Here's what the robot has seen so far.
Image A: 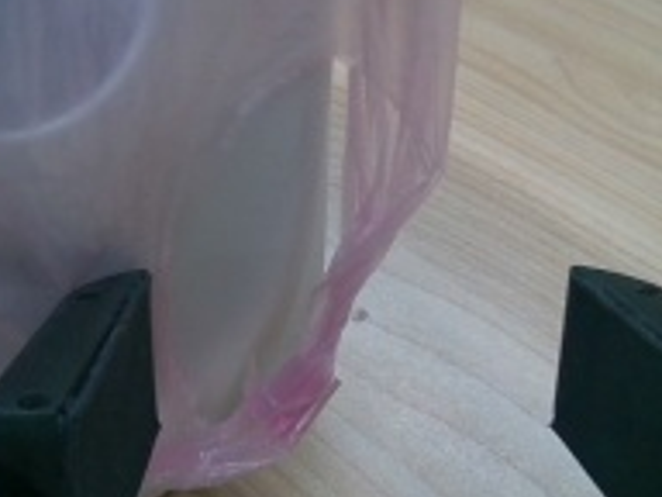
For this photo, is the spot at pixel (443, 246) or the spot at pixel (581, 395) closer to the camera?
The spot at pixel (581, 395)
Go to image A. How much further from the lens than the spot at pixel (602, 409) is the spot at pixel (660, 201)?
122 mm
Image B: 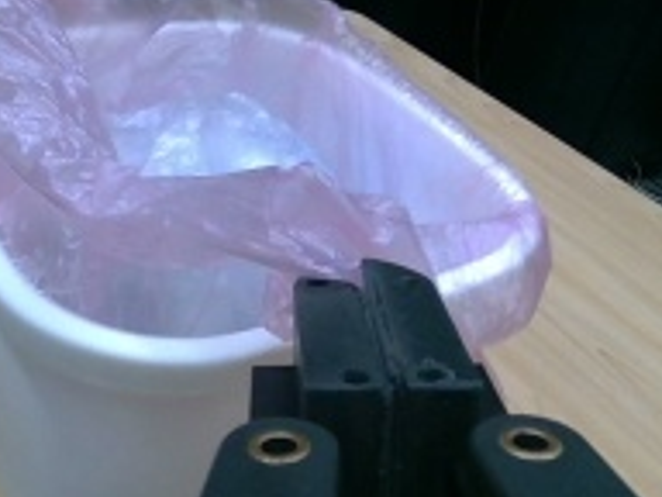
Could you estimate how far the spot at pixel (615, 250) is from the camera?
482 mm
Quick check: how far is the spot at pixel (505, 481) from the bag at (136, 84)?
160 mm
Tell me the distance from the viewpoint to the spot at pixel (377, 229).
119 mm
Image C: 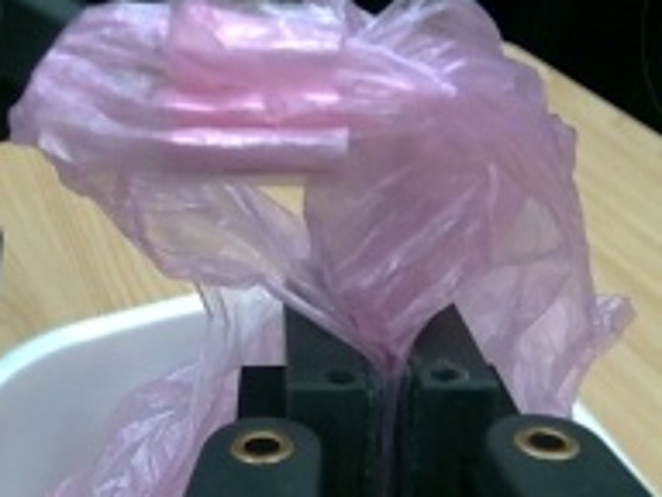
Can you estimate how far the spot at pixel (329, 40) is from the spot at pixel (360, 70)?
6 mm
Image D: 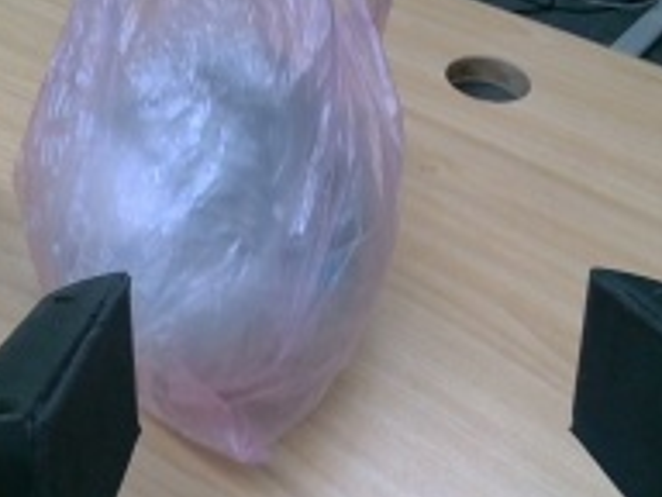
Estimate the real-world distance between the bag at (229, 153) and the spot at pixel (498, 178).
209 mm
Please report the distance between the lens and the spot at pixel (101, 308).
88 mm
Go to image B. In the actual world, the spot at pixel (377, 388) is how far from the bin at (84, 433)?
62 mm
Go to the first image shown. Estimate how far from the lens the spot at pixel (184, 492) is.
161 mm
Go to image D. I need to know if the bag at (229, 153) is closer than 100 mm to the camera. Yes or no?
No
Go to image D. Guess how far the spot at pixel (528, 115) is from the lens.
425 mm
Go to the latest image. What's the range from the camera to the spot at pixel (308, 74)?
208 mm
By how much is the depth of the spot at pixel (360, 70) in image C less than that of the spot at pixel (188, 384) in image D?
112 mm
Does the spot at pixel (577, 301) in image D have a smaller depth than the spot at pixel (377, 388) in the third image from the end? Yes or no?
No
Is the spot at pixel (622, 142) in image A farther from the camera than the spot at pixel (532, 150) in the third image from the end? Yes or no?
No
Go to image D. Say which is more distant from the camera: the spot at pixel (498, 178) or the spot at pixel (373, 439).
The spot at pixel (498, 178)
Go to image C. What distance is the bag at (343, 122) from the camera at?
97 mm
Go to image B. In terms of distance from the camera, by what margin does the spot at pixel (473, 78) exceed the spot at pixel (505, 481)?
1618 mm
